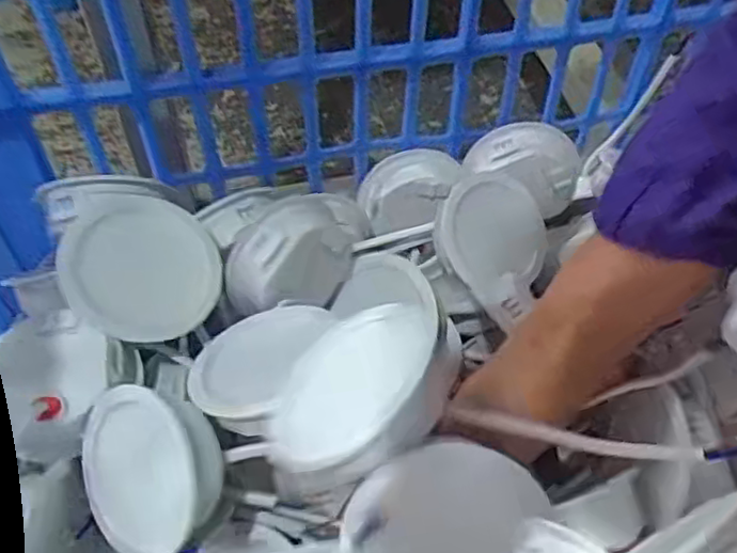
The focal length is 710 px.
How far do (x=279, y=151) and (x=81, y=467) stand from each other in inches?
18.65

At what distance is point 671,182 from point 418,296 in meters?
0.17

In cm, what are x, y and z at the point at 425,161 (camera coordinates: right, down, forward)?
(3.5, -7.0, 43.5)

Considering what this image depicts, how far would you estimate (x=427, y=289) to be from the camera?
1.268ft

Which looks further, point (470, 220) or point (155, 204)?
point (470, 220)

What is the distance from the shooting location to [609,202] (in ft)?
0.87

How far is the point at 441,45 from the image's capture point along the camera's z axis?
0.39 meters

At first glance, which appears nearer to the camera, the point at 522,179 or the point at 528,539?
the point at 528,539

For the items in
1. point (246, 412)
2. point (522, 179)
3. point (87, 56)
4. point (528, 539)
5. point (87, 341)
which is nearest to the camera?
point (528, 539)

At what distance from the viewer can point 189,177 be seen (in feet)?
1.33

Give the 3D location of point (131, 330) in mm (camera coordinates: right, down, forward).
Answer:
(-106, 24, 318)

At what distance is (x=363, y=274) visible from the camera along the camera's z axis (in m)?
0.39

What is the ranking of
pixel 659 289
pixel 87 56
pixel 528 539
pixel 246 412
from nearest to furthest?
1. pixel 528 539
2. pixel 659 289
3. pixel 246 412
4. pixel 87 56

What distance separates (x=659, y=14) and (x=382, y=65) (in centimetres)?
16.3

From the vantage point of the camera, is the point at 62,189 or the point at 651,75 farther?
the point at 651,75

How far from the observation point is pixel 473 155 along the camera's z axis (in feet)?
1.41

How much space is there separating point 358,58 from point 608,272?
0.601 ft

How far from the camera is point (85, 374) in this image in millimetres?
321

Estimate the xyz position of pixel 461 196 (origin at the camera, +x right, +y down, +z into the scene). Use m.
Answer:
(0.054, -0.046, 0.408)

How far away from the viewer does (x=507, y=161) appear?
0.42 metres

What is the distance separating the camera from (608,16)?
39.5 centimetres

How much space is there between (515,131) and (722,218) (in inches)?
8.06

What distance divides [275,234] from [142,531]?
14.6 centimetres
